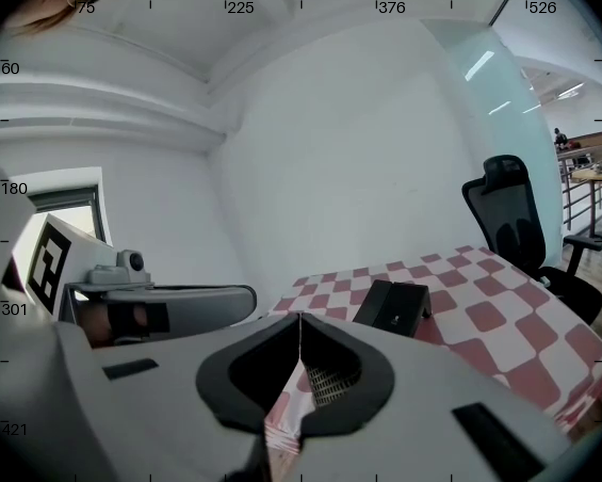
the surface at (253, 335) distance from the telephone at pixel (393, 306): 28.4 centimeters
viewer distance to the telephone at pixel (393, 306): 26.6 centimeters
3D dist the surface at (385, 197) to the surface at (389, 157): 28.4 centimeters
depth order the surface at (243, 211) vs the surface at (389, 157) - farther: the surface at (243, 211)
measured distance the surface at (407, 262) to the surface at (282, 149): 116.3 centimeters
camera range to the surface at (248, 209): 141.6 centimeters
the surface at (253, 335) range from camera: 7.5 centimeters
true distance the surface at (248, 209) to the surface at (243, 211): 6.8 centimeters
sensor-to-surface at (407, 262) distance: 55.3 centimeters
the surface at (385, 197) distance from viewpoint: 102.2 centimeters
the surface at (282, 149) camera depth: 117.1 centimeters
